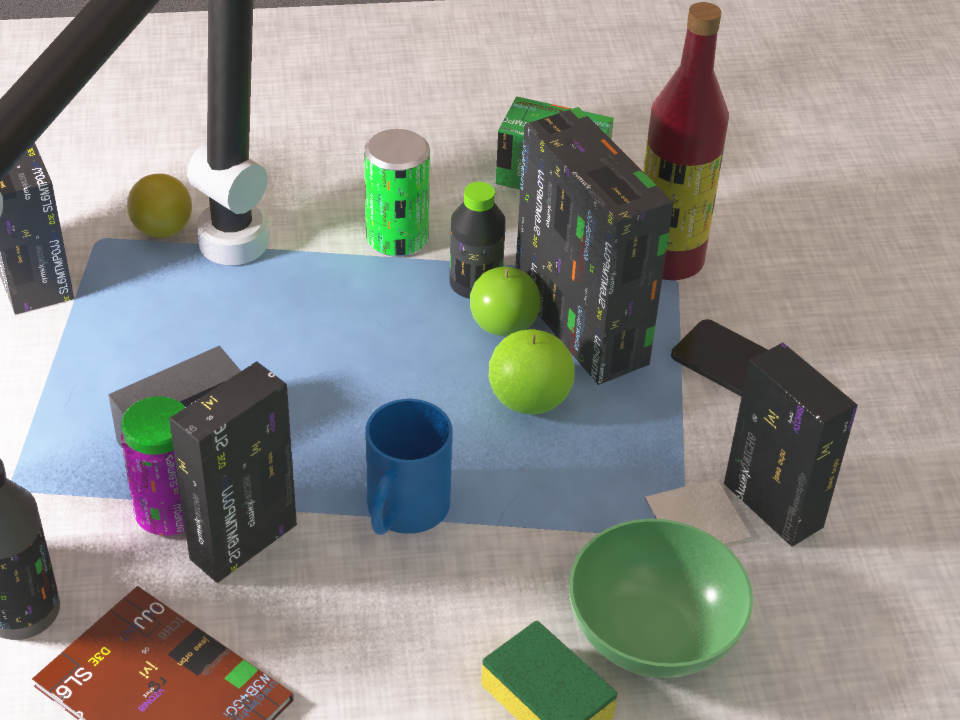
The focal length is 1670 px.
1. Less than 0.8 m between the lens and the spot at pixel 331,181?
No
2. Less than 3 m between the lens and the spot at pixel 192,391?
Yes
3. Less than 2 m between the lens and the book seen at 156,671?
Yes
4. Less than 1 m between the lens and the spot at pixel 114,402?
No
